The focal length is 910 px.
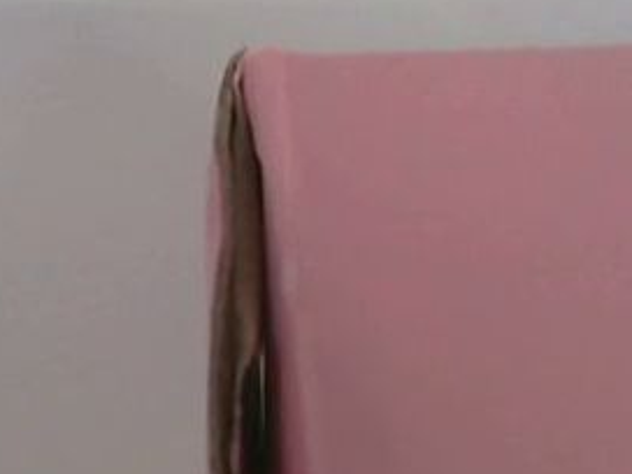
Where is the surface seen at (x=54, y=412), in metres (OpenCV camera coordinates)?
(-0.059, 0.040, 0.200)

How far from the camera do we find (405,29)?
29.7 centimetres

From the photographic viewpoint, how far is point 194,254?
0.759ft

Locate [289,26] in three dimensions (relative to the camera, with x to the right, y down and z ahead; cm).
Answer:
(-0.8, -6.2, 27.8)

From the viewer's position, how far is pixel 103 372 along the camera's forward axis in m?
0.21

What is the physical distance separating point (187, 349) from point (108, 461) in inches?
1.34

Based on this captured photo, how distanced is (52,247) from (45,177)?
0.75 inches

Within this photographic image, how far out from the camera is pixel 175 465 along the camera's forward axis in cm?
20.6

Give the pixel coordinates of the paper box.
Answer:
[619, 363]

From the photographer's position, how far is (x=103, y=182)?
230 millimetres

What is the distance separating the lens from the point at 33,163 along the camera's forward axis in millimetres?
224

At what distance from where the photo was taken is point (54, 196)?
0.22 metres

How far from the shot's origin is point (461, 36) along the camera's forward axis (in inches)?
12.02
